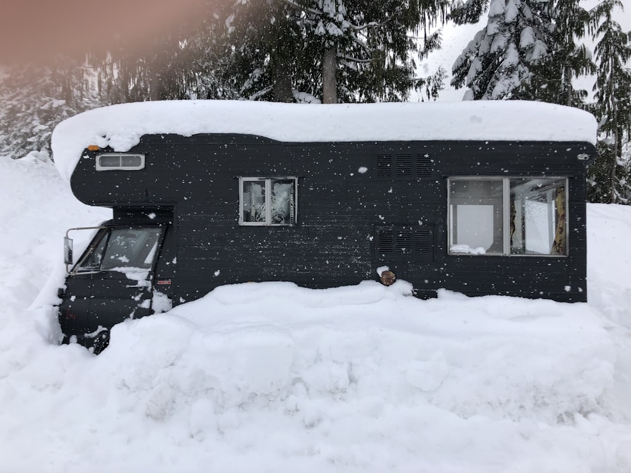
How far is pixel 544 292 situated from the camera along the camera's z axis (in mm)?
5418

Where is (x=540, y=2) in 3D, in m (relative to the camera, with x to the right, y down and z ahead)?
(7.89, -8.20, 14.46)

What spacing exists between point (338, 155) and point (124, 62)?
30.5 feet

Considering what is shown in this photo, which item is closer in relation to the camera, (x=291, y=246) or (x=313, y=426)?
(x=313, y=426)

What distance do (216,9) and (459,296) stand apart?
1019cm

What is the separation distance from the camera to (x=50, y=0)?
801cm

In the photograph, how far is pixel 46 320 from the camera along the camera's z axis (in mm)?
5281

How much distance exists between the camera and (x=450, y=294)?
5.46 metres

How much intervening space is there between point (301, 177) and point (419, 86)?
9951 millimetres

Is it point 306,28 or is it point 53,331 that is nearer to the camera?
point 53,331

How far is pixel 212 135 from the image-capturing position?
5625 millimetres

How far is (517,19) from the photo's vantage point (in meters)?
14.3

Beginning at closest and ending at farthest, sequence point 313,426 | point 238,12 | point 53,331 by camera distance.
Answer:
point 313,426, point 53,331, point 238,12

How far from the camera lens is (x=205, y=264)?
18.6 ft

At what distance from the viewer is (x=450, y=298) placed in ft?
17.7

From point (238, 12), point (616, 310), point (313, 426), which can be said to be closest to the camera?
point (313, 426)

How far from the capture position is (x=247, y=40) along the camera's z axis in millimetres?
11609

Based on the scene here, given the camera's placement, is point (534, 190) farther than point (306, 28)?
No

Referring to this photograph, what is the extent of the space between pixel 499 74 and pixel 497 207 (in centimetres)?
1109

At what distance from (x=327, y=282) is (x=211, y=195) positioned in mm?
1984

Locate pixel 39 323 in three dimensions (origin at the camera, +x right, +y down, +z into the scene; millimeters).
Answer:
(-3484, 1095, 5203)

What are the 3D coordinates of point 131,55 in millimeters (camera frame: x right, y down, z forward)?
(-5239, -5167, 11742)

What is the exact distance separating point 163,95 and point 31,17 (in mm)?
5659
